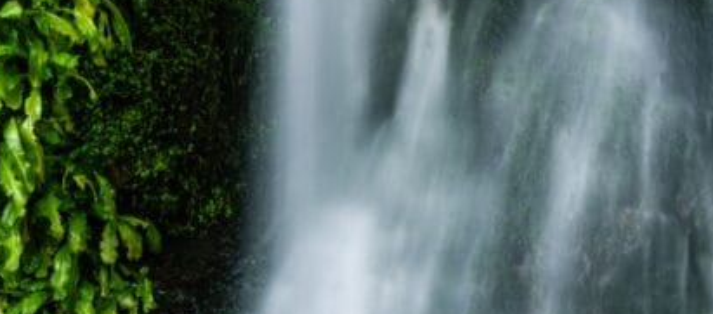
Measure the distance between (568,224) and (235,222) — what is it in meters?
1.83

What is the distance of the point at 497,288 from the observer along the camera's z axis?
5916 mm

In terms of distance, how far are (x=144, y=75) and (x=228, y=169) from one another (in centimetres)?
75

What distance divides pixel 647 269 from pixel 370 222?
152 cm

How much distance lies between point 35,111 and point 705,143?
3571mm

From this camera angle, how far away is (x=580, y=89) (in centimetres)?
609

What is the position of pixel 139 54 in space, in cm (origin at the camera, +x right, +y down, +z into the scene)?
(-101, -47, 499)

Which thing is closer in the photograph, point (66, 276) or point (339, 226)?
point (66, 276)

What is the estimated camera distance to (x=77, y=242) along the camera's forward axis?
4774mm

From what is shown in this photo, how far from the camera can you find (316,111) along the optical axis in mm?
5892

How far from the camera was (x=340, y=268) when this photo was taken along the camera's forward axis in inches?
230

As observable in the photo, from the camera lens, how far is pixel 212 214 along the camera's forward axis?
5.41m

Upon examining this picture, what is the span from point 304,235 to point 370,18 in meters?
1.29

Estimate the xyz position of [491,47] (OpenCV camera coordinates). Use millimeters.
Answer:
(765, -617, 6235)

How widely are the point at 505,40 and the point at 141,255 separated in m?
2.46

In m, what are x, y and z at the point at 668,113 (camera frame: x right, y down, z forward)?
(1.69, -0.23, 5.98)

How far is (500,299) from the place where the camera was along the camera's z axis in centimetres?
590

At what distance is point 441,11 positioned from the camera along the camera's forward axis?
20.7ft

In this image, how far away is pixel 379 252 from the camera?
593cm

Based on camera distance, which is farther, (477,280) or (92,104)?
(477,280)
